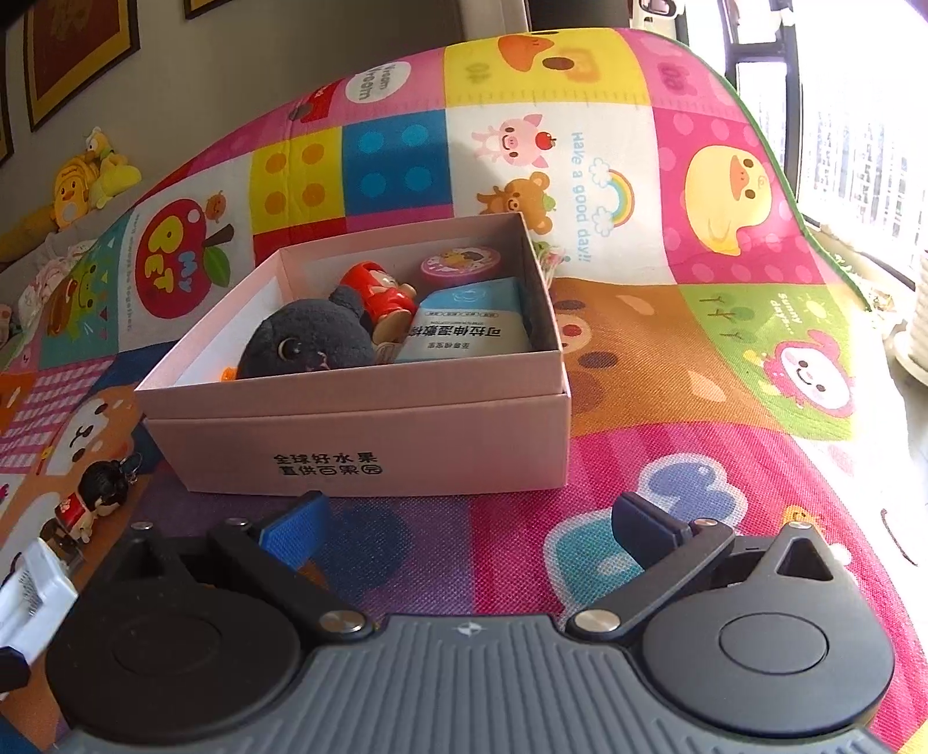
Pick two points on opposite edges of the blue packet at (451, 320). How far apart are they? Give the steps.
Physical size ≈ 5.6 cm
Edges: (411, 324), (521, 315)
Apparent size = √((521 - 411)² + (324 - 315)²) = 110 px
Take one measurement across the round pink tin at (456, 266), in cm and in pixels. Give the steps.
Physical size ≈ 5.5 cm
Edges: (423, 274), (500, 256)
Apparent size = √((500 - 423)² + (274 - 256)²) = 79 px
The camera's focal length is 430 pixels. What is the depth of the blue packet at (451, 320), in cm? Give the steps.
Depth = focal length × physical size / apparent size = 430 × 5.6 / 110 = 21.9 cm
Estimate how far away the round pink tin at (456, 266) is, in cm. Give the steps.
Depth = focal length × physical size / apparent size = 430 × 5.5 / 79 = 29.9 cm
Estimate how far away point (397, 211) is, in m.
0.368
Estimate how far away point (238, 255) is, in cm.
37.5
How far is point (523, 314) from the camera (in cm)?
22.0
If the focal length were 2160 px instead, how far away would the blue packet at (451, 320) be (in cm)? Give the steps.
Depth = focal length × physical size / apparent size = 2160 × 5.6 / 110 = 110.0 cm
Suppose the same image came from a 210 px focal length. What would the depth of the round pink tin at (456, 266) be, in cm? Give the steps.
Depth = focal length × physical size / apparent size = 210 × 5.5 / 79 = 14.6 cm
